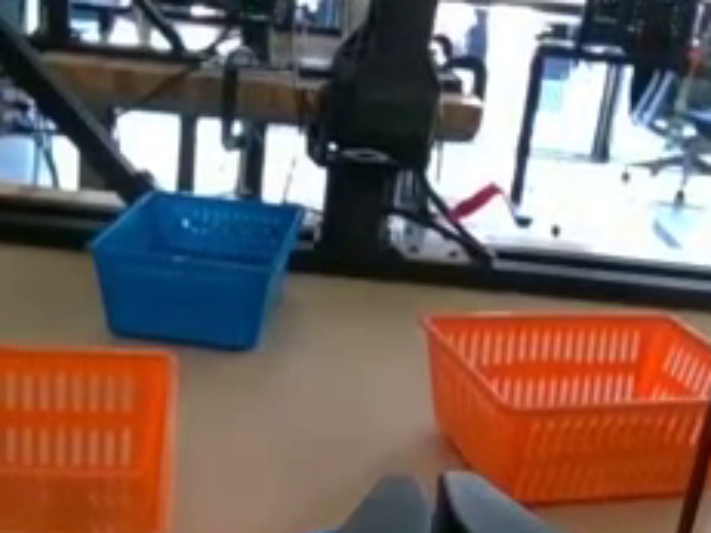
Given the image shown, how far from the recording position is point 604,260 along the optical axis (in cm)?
90.0

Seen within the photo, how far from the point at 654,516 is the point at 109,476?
0.269 m

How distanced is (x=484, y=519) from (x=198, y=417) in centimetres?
50.0

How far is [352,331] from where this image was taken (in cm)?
72.6

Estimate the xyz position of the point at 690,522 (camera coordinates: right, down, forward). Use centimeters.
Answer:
(14.5, 11.1, 42.3)

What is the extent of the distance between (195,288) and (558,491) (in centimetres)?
28.9

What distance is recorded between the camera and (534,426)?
1.502ft

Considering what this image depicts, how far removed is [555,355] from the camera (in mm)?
596

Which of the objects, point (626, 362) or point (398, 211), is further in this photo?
point (398, 211)

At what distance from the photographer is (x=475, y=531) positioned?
8.7 cm

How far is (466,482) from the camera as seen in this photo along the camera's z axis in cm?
10.0

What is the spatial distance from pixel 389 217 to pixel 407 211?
1.6cm

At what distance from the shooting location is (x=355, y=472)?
0.524 metres

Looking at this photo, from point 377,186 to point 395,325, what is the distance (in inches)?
4.48

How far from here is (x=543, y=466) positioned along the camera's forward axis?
47.3cm

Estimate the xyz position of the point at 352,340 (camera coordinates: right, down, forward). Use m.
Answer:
(-0.002, 0.053, 0.706)

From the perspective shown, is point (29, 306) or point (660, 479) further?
point (29, 306)

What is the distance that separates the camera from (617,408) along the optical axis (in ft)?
1.524

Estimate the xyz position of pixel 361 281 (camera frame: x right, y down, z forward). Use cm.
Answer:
(0.5, 1.4, 82.8)

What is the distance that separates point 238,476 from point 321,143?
0.332 m
